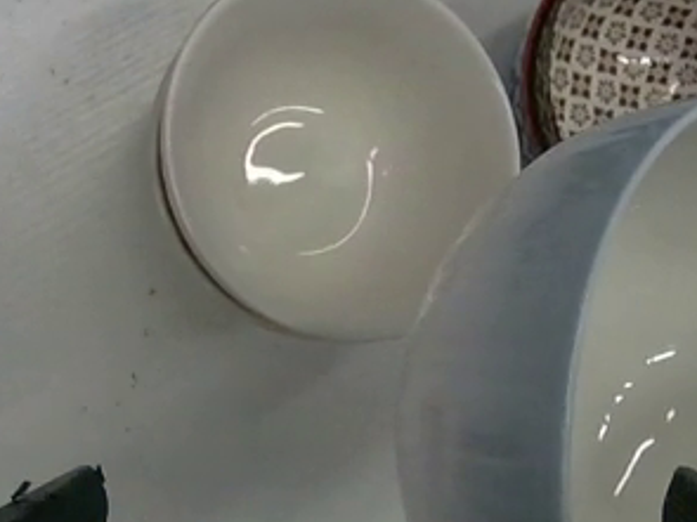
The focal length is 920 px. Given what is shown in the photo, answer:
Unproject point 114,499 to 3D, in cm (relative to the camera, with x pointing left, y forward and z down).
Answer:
(8.8, 34.8, 9.1)

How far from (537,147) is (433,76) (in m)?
0.051

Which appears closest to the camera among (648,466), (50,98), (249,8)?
(648,466)

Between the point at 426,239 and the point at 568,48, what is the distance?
0.314ft

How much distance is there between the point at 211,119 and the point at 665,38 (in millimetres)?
202

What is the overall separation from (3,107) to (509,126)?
17.7cm

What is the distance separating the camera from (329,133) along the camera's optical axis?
0.365m

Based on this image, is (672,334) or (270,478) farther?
(270,478)

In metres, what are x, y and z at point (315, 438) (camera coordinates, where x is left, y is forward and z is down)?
(0.013, 0.374, 0.073)

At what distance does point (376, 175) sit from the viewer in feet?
1.219

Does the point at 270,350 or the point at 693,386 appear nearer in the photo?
the point at 693,386

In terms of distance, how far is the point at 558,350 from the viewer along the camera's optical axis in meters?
0.130

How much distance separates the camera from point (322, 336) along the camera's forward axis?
0.950 ft

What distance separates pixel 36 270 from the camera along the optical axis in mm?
342

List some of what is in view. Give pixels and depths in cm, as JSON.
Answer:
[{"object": "grey-blue bowl", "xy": [646, 416], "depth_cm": 20.3}, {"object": "brown patterned bowl", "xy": [669, 15], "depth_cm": 38.5}, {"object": "white bowl", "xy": [341, 145], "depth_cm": 36.9}]

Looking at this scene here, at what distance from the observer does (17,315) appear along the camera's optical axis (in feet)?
1.114

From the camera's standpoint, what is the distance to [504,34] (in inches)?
15.99

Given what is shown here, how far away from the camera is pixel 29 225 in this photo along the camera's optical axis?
0.342m
